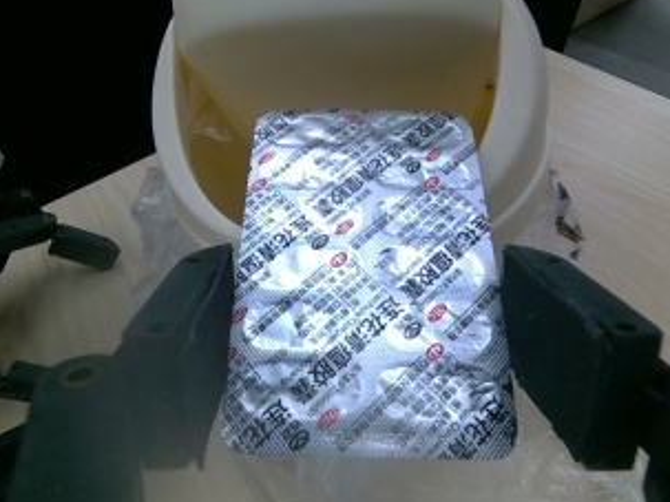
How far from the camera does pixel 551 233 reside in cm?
16.6

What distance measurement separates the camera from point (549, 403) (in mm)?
79

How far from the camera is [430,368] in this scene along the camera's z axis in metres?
0.081

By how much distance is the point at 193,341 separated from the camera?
7.0 centimetres

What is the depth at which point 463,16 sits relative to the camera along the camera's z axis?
0.397 feet

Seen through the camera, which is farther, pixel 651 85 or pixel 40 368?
pixel 651 85

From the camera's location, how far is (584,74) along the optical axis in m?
0.406

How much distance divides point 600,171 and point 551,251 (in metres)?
0.200

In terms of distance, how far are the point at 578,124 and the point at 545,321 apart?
0.338 metres

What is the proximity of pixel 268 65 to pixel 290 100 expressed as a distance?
1.3 centimetres

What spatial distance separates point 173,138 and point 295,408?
10.2 centimetres

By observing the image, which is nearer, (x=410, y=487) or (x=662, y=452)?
(x=662, y=452)

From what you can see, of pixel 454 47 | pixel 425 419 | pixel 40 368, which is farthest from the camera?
pixel 40 368

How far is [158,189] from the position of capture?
205 mm

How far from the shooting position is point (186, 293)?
78mm

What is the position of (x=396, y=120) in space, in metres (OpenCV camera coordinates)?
(0.014, -0.030, 0.112)

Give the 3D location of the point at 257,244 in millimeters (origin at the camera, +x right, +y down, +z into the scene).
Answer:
(-15, -1, 92)

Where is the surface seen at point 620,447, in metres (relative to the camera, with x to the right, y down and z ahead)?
(0.042, 0.029, 0.071)

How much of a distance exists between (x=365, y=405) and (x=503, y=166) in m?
0.076

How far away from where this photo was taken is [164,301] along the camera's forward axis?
0.075 meters

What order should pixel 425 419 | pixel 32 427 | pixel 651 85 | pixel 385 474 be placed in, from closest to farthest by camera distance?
pixel 32 427
pixel 425 419
pixel 385 474
pixel 651 85

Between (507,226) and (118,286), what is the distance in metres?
0.265

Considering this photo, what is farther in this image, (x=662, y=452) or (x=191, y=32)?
(x=191, y=32)
